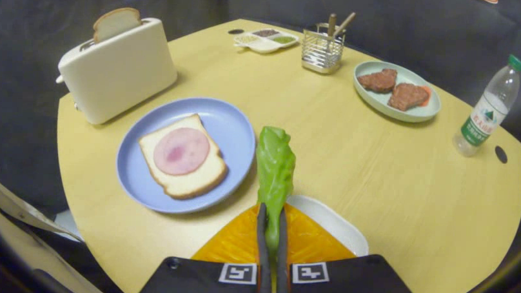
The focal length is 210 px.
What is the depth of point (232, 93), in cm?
40.1
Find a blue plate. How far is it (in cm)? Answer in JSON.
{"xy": [226, 121], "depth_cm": 31.8}
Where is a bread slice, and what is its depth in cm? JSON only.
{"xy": [188, 186], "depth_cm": 22.3}
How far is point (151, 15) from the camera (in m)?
0.62
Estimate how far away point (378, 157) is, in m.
0.29
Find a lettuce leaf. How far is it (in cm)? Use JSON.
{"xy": [277, 163], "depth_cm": 15.0}
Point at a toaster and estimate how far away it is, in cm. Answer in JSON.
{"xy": [117, 71], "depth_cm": 28.2}
